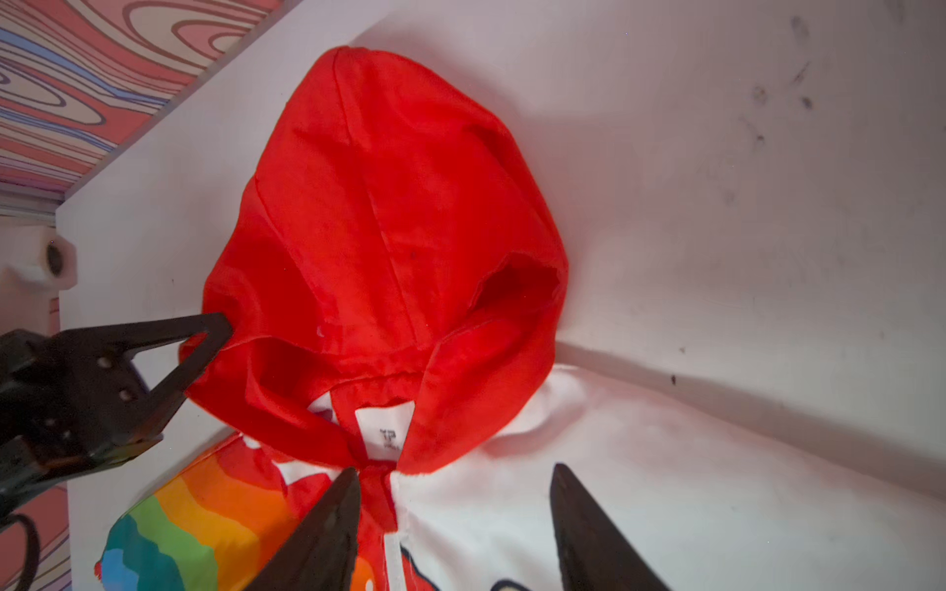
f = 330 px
What three-part shift, in the hand's frame, reaches the hood at pixel column 386, row 281? Round it.
5 centimetres to the left, 1 centimetre up, 12 centimetres forward.
Does aligning the hand with the white label at pixel column 382, row 423 involve moving right? (yes/no)
No.
How far away does the white label at pixel column 382, row 423 sit from the point where this was shot? Round it.
20 centimetres.
